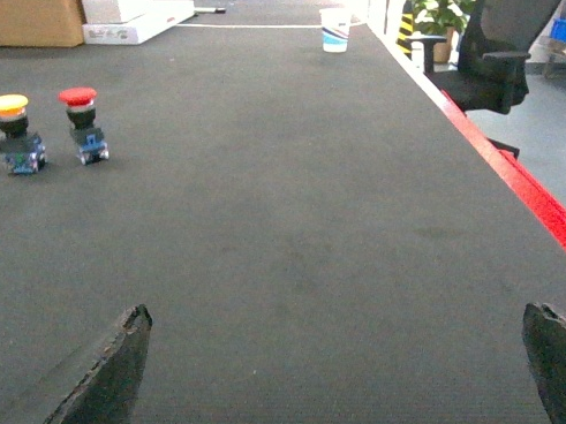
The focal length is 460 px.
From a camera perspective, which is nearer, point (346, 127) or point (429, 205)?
point (429, 205)

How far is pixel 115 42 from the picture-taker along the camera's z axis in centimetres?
117.6

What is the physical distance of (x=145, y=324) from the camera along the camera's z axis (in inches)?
3.93

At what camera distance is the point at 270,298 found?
0.334 metres

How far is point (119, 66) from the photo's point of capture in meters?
0.975

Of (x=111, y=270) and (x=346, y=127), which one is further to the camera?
(x=346, y=127)

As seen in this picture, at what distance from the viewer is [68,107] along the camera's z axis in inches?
19.97

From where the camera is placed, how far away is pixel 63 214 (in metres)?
0.438

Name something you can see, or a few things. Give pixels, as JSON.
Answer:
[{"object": "office chair", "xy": [510, 32]}]

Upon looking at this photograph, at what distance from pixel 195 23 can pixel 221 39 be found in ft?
0.986

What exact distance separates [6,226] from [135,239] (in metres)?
0.124

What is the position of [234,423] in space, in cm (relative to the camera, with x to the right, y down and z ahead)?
(-2.7, 11.8, 25.6)

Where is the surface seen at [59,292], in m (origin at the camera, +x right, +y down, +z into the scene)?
(-0.165, 0.059, 0.344)

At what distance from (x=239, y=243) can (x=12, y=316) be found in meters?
0.173

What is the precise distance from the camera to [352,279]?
35.4 cm

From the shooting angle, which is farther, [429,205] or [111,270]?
[429,205]

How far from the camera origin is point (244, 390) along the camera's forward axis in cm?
27.1

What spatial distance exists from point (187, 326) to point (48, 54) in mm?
1000
